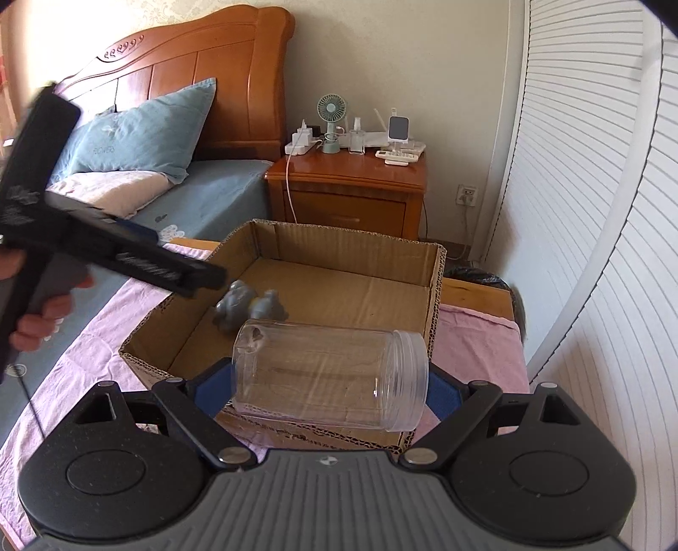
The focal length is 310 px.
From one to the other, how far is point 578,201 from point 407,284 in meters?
0.48

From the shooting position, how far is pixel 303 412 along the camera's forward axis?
117 mm

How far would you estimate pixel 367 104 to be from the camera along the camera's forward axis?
1026mm

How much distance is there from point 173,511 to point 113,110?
165.2cm

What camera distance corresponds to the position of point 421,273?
37.1cm

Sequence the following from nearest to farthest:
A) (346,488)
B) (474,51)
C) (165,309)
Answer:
(346,488), (165,309), (474,51)

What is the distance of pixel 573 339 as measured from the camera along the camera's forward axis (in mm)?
434

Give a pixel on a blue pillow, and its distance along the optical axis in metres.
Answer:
(140, 131), 0.858 metres

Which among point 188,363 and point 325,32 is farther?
point 325,32

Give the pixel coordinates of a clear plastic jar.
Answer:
(331, 373)

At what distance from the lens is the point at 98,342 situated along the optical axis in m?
0.34

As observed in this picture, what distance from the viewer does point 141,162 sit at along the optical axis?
2.826 feet

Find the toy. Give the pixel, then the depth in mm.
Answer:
(245, 307), 310 mm

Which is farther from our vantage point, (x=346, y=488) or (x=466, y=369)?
(x=466, y=369)

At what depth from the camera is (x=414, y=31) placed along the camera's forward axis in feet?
2.63

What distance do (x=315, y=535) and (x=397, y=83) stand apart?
1234mm

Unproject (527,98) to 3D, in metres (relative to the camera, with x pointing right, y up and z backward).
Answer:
(0.661, 0.637, -0.744)

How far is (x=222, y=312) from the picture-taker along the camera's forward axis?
314 mm

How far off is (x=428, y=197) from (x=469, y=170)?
211 millimetres

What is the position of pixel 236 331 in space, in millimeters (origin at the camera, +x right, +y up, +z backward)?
(-98, -43, -326)
